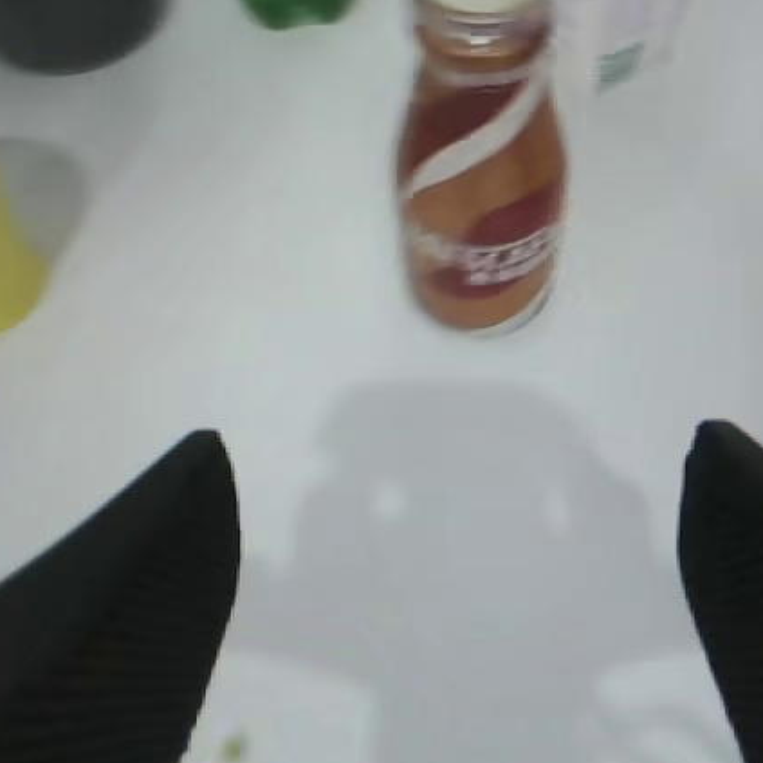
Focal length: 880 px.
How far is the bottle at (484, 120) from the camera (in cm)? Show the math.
Real size: about 4.1 cm
Edge pixels: (406, 120), (558, 120)
Size in pixels = 558 - 406 = 152 px
Distance = focal length * real size / size in pixels = 880 * 4.1 / 152 = 23.7 cm
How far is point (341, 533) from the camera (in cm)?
28.0
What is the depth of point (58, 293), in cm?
32.4
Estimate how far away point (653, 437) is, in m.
0.30
